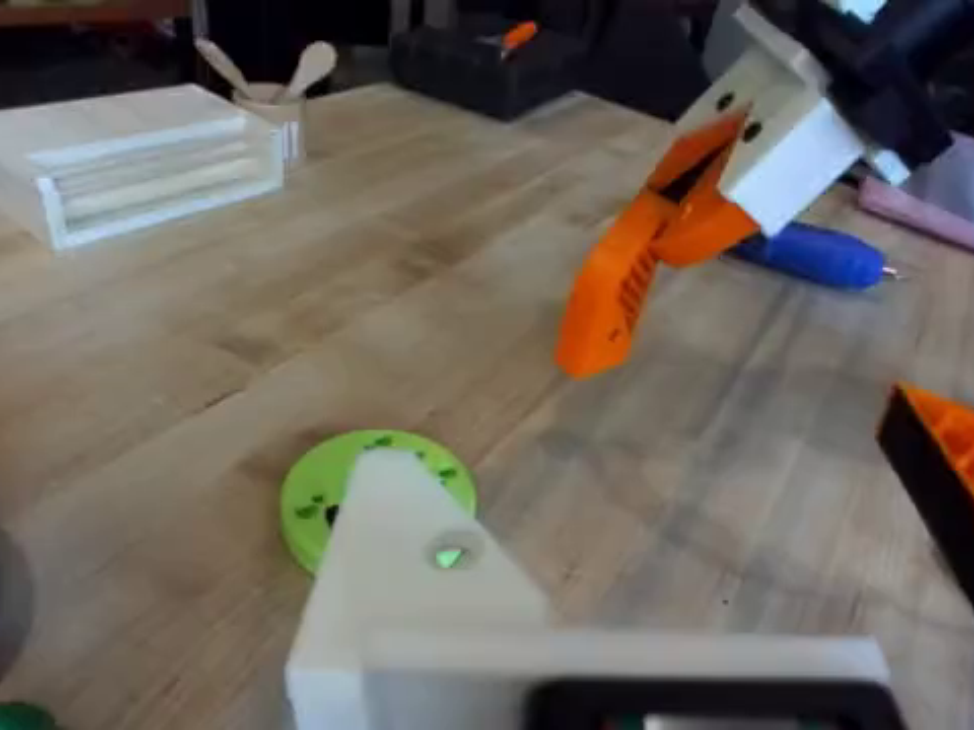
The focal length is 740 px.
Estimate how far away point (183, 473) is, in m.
0.372
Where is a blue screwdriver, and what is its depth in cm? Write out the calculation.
Pixel: (826, 256)
Edge pixels: (810, 279), (822, 227)
Apparent size = √((822 − 810)² + (279 − 227)²) = 53 px
True size ≈ 4.6 cm
Distance = focal length × true size / apparent size = 740 × 4.6 / 53 = 64.2 cm
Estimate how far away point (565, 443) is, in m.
0.439
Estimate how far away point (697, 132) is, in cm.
36.1
